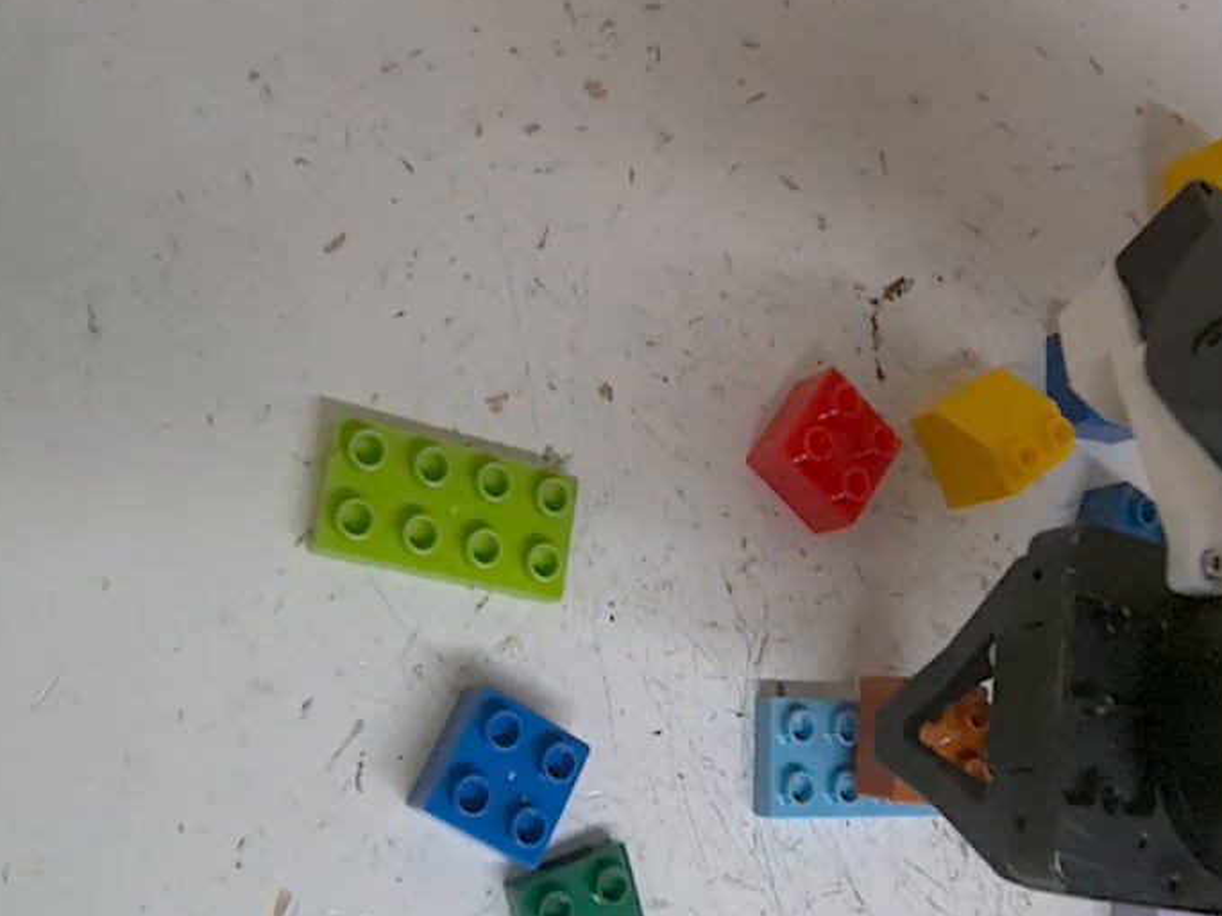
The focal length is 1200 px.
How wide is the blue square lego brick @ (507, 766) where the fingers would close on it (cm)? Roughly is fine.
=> 4 centimetres.
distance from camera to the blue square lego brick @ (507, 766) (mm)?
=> 289 millimetres.
